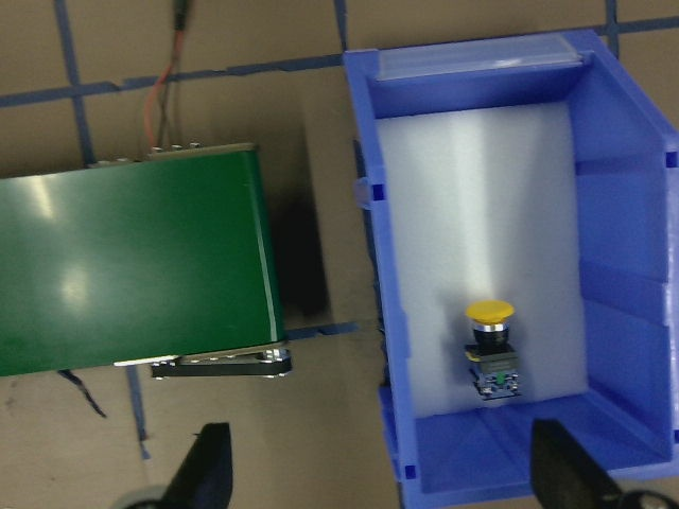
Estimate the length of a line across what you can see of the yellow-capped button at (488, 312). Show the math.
Actual size ≈ 3.8 cm
Edge pixels: (466, 312), (514, 312)
Apparent size = 514 - 466 = 48 px
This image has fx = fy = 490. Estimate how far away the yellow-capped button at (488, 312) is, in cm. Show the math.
Depth = focal length × actual size / apparent size = 490 × 3.8 / 48 = 38.8 cm
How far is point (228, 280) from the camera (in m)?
0.38
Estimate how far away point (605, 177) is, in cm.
37.9
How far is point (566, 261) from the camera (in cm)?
42.7
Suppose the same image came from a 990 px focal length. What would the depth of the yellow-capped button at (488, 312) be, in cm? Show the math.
Depth = focal length × actual size / apparent size = 990 × 3.8 / 48 = 78.4 cm
